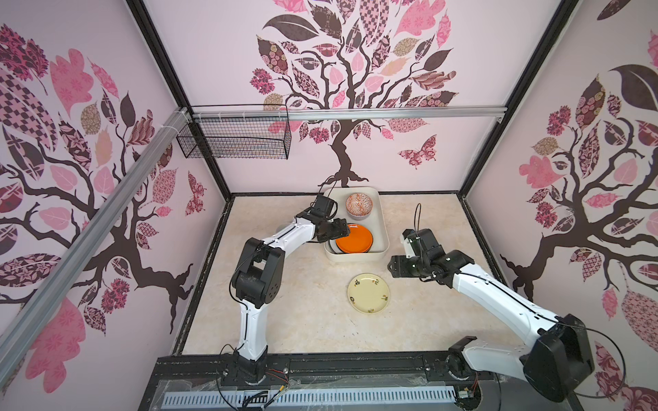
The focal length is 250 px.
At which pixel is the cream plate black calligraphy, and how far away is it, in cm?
(368, 292), 90.4 cm
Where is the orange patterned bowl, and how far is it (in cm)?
(359, 206), 112.8 cm
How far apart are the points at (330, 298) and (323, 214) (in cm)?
33.2
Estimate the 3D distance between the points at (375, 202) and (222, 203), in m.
0.760
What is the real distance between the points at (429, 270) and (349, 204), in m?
0.560
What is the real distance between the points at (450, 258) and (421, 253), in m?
0.080
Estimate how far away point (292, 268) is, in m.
0.981
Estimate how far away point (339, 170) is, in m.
1.188
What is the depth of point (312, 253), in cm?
102.1
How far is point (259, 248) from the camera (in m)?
0.571
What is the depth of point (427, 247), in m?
0.636
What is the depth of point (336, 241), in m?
1.010
